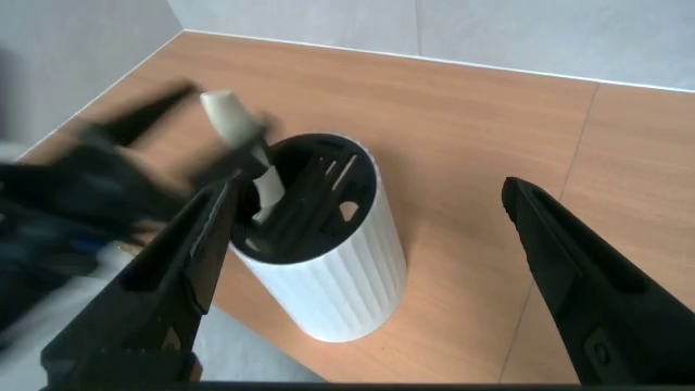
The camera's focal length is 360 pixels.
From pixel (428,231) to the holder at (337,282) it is 22.8 centimeters.
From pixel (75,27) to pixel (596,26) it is 111.1 centimeters.
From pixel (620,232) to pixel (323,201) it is 39.4 centimeters.
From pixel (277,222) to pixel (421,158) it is 35.3 centimeters.
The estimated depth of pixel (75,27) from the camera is 86.5 centimeters.
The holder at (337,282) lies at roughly 31.5 centimeters from the camera.
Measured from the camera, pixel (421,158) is 59.6 centimeters away.
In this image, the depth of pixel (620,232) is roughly 44.8 centimeters.
